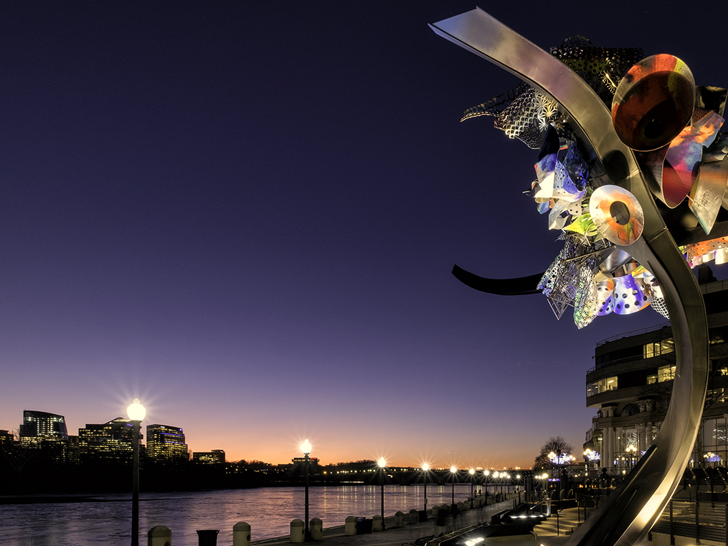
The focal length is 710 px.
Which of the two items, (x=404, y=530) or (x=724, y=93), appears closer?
(x=724, y=93)

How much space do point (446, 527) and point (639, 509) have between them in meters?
23.2

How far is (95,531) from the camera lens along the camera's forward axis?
62.0 metres

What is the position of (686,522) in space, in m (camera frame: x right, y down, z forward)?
(8.59, 6.65, 18.21)

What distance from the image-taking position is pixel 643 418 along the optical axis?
247ft

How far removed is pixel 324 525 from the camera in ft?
221

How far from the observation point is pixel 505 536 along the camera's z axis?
21682mm

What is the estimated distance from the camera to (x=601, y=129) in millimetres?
10462

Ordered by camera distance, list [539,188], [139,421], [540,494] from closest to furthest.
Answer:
[539,188]
[139,421]
[540,494]

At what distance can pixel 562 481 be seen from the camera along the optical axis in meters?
52.2

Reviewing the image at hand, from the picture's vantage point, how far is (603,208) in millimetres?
9930

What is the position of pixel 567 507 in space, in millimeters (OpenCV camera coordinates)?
(10879, 12515, 37024)

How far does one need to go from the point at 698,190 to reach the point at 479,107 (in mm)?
3570

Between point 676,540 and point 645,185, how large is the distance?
1211 centimetres

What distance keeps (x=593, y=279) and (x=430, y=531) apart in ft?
71.4

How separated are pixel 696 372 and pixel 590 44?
570cm

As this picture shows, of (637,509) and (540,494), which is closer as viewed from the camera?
(637,509)

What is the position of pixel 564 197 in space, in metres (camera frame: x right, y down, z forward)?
(3.18, -1.20, 11.12)

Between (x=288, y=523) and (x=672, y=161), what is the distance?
232 feet

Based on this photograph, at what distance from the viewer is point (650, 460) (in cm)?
1224

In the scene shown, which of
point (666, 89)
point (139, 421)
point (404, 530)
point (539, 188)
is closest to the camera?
point (666, 89)

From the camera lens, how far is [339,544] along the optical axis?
2448 centimetres
